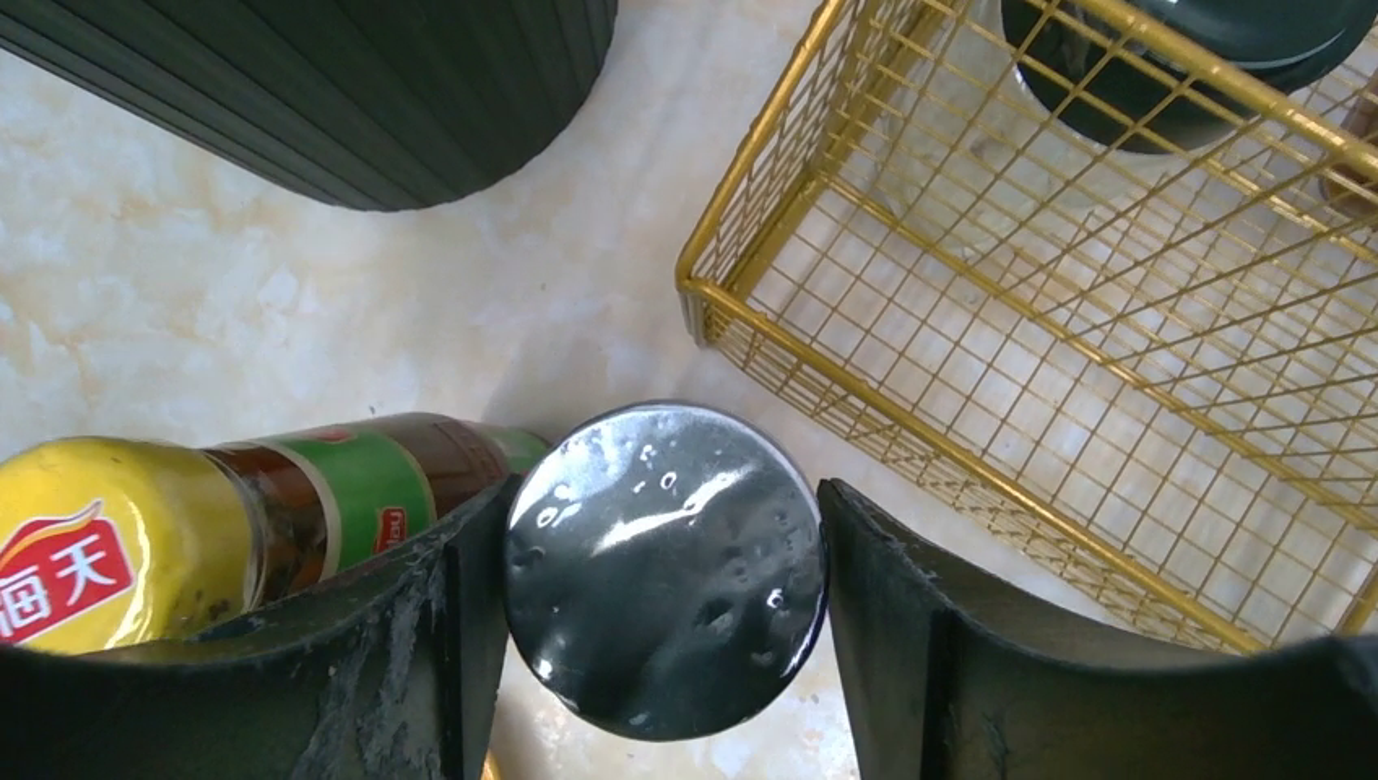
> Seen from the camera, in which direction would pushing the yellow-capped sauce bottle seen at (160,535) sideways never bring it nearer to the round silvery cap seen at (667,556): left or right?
left
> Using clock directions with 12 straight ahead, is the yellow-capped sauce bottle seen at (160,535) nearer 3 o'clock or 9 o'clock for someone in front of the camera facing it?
3 o'clock
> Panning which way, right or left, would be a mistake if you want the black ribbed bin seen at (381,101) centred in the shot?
right
